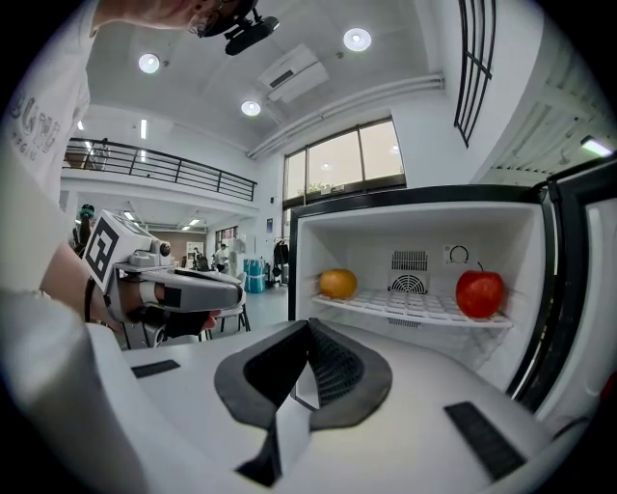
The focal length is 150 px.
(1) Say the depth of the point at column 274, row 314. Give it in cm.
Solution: Roughly 238 cm
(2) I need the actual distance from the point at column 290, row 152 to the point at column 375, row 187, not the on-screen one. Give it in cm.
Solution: Roughly 304 cm
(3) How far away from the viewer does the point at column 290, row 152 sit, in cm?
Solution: Roughly 426 cm
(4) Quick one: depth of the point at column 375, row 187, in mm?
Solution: Roughly 2875 mm
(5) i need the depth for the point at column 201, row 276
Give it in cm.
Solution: Roughly 14 cm
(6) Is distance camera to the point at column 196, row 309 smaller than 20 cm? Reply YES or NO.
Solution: YES
